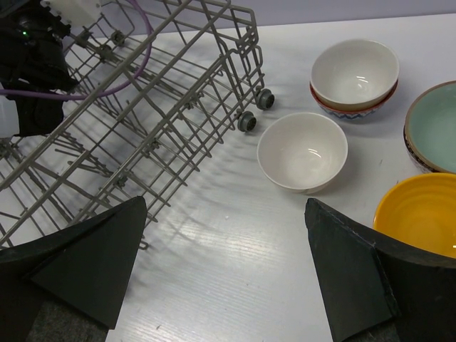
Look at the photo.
### What is the Euclidean distance from the gripper fingertips to the pale green bowl at pixel column 431, row 115?
It's 12.6 inches.

### For the orange-yellow bowl at pixel column 415, row 214, what's the left/right correction for the gripper?
Just about 8.0 inches right.

### Please estimate how far the orange-yellow bowl at pixel column 415, row 214 lies ahead of the gripper tips along its pointing axis.
2.9 inches forward.

